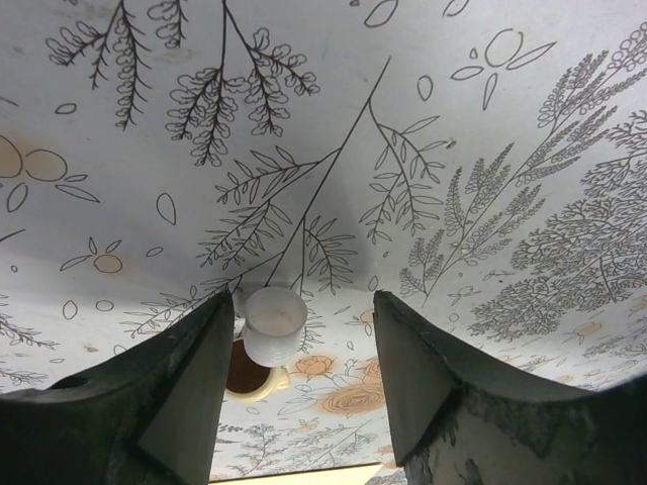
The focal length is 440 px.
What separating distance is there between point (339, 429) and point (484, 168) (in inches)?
8.29

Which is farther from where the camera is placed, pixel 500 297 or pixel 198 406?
pixel 500 297

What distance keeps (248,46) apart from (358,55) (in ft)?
0.074

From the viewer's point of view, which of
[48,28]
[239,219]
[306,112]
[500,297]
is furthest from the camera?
[500,297]

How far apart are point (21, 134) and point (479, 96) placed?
102 mm

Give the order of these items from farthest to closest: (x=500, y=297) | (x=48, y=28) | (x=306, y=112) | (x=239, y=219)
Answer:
(x=500, y=297) → (x=239, y=219) → (x=306, y=112) → (x=48, y=28)

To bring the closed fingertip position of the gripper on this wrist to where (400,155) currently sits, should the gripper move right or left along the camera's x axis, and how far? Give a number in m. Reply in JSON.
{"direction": "right", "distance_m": 0.027}

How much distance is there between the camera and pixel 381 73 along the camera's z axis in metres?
0.094

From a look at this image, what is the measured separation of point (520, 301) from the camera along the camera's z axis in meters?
0.183

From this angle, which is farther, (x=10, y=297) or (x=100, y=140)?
(x=10, y=297)

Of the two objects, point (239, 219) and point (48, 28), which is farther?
point (239, 219)

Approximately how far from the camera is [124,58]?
0.270ft

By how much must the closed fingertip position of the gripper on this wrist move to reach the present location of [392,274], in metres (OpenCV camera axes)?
(0.031, -0.009, 0.004)

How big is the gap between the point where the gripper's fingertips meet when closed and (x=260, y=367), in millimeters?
32

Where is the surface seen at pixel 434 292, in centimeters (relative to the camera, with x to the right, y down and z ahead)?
(4.1, 1.9, 16.6)

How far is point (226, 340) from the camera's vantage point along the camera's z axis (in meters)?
0.132

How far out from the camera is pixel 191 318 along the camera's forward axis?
113 mm

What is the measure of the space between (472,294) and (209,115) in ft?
0.406

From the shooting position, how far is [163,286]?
137 mm

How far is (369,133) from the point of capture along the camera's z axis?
0.348 feet

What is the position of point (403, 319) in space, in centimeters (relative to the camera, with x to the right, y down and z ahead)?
(2.0, 2.0, 11.2)

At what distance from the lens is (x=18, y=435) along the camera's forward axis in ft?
0.142

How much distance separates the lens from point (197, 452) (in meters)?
0.099

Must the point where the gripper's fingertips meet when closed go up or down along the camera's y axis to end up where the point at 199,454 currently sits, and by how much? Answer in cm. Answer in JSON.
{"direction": "down", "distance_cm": 3.0}

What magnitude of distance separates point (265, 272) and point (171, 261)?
0.096 ft

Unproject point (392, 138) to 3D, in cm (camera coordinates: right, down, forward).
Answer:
(1.7, -2.5, 10.8)

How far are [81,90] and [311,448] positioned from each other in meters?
0.276
